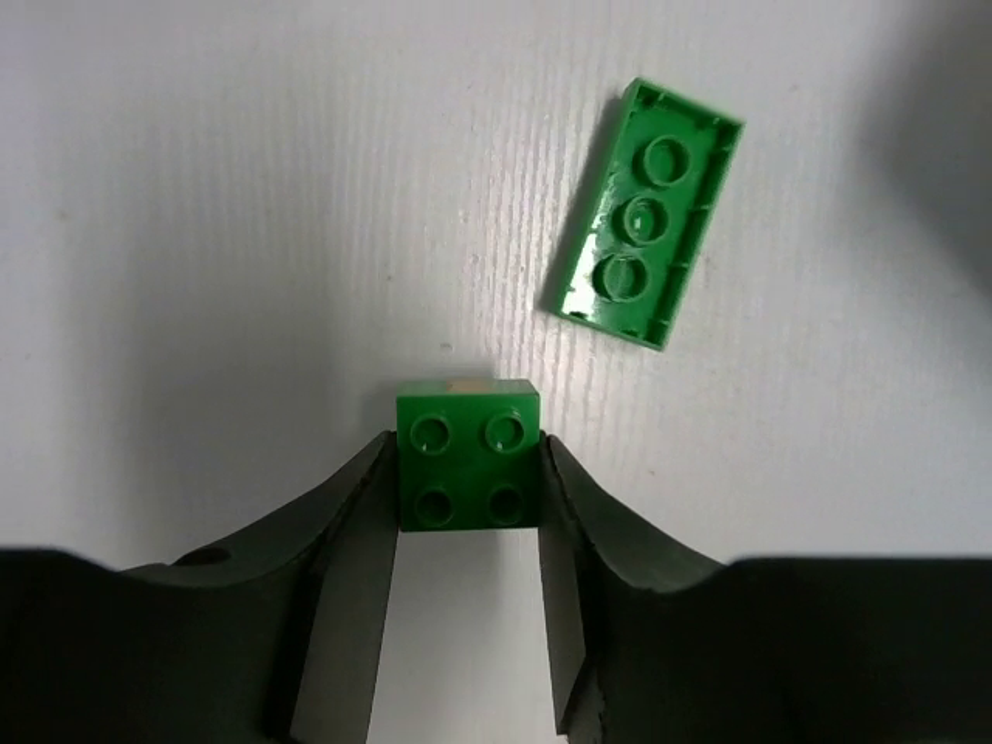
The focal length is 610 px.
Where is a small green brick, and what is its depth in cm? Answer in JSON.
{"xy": [468, 459], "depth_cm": 13.5}
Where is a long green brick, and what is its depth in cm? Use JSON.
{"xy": [639, 213], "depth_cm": 16.5}
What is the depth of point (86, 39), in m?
0.147
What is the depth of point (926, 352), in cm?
19.1
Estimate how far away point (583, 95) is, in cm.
16.5
